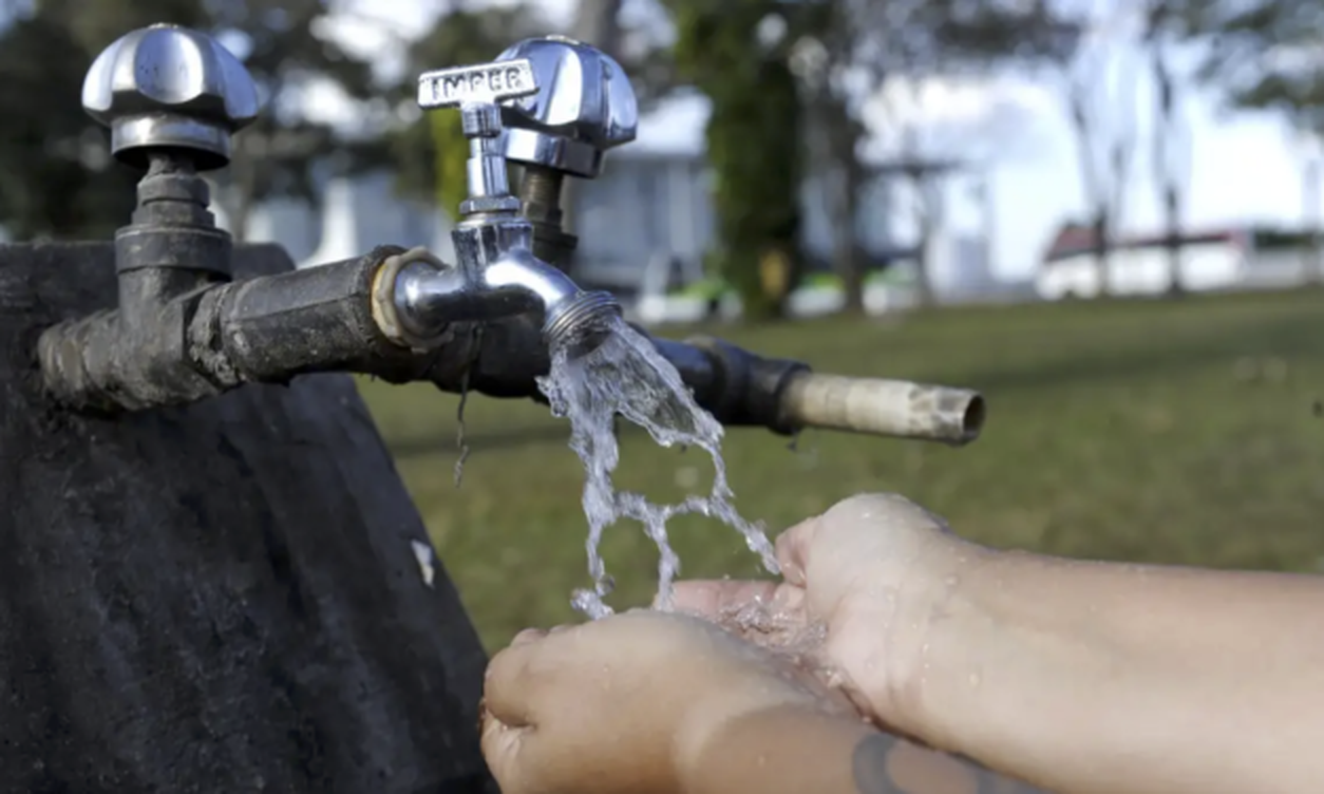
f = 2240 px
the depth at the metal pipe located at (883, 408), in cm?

Roughly 91.2 centimetres

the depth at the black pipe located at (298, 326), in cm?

Roughly 75.5 centimetres

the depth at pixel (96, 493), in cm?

Roughly 82.3 centimetres

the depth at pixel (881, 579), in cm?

Roughly 74.9 centimetres

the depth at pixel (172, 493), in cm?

Roughly 84.6 centimetres

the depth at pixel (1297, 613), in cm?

Roughly 67.2 centimetres

